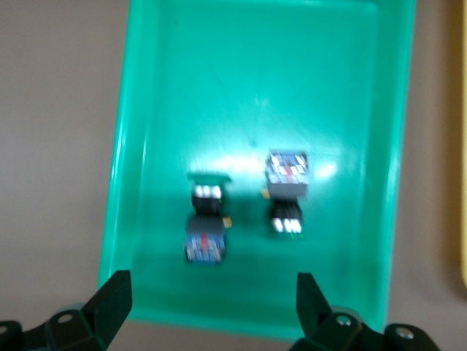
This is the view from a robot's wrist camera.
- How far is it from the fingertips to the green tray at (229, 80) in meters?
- about 0.188 m
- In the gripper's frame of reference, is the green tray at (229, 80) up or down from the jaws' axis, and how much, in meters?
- 0.139 m up
